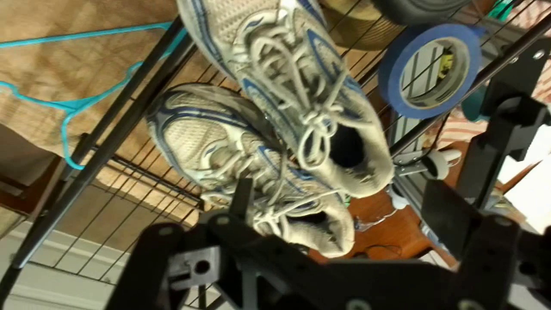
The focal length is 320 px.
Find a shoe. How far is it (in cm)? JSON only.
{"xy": [263, 38], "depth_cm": 23.9}
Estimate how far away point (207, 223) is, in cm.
11.4
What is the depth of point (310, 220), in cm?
39.0
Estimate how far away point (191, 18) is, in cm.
24.6
